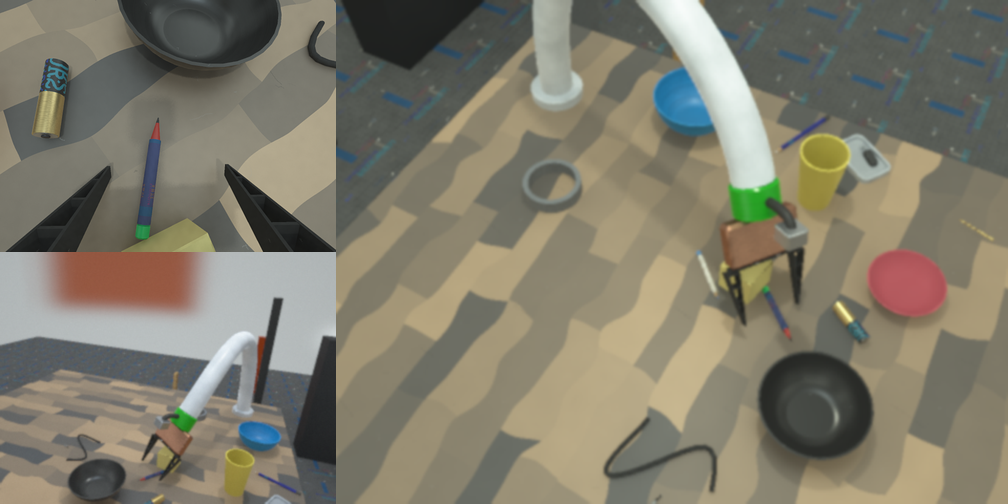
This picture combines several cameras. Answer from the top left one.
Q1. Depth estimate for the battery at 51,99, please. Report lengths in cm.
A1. 14.8

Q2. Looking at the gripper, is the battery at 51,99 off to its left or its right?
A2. left

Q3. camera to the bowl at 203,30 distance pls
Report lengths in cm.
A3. 20.5

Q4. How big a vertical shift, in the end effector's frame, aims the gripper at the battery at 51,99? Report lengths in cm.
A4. up by 5.1

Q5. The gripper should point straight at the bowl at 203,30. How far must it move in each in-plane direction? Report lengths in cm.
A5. right by 4.0, up by 11.6

